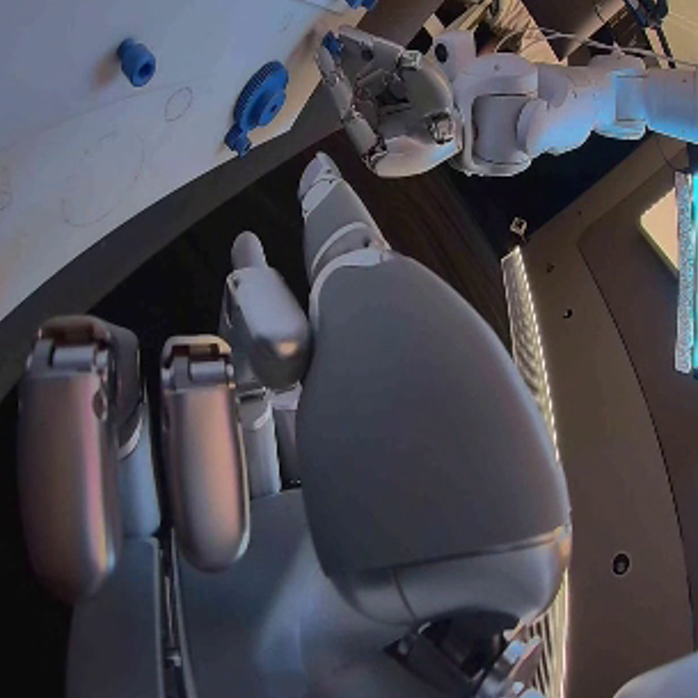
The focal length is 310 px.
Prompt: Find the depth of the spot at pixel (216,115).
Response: ~8.3 in

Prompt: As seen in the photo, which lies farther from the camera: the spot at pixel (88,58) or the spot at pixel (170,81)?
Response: the spot at pixel (170,81)

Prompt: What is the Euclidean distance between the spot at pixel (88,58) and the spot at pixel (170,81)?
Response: ~2.7 in

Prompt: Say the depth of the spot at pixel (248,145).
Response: ~10.5 in

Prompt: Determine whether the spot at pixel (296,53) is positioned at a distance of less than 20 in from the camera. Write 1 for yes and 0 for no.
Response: 1

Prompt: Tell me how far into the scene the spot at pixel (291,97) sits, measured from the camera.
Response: ~12.3 in

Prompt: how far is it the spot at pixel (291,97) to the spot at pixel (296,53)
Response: ~3.2 in

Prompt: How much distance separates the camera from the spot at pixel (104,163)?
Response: ~5.2 in

